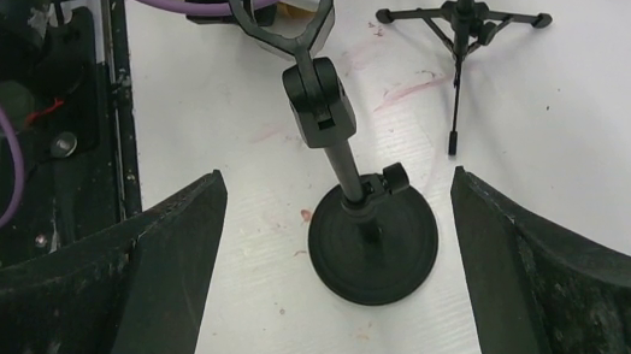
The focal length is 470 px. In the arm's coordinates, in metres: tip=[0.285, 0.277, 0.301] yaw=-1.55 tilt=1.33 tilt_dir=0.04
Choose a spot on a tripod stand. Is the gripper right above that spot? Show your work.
Tripod stand: at (472, 22)
Where the gripper would land: (386, 290)
Gap right in the picture ≈ 0.087 m
Gap up in the picture ≈ 0.210 m
Picture right, in the arm's axes = (cos(yaw), sin(yaw)) = (cos(-1.55), sin(-1.55)) = (0.021, -1.000)
Picture up, in the arm's axes = (-sin(yaw), cos(yaw)) = (1.000, 0.021)
Move = gap right × picture right + gap up × picture up = 0.087 × (0.021, -1.000) + 0.210 × (1.000, 0.021) = (0.212, -0.083) m
Goal = tip + move = (0.285, 0.277) + (0.212, -0.083) = (0.497, 0.194) m
Distance to move = √(0.212² + (-0.083)²) = 0.228 m
Lined up (within 0.02 m)? 0.228 ≥ 0.02, so no
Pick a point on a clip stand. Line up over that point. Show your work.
Clip stand: at (373, 240)
Where the gripper would land: (386, 290)
Gap right in the picture ≈ -0.010 m
Gap up in the picture ≈ 0.041 m
Picture right, in the arm's axes = (cos(yaw), sin(yaw)) = (cos(-1.55), sin(-1.55)) = (0.021, -1.000)
Picture up, in the arm's axes = (-sin(yaw), cos(yaw)) = (1.000, 0.021)
Move = gap right × picture right + gap up × picture up = -0.010 × (0.021, -1.000) + 0.041 × (1.000, 0.021) = (0.041, 0.011) m
Goal = tip + move = (0.285, 0.277) + (0.041, 0.011) = (0.326, 0.288) m
Distance to move = √(0.041² + 0.011²) = 0.042 m
Already lined up (within 0.02 m)? 0.042 ≥ 0.02, so no
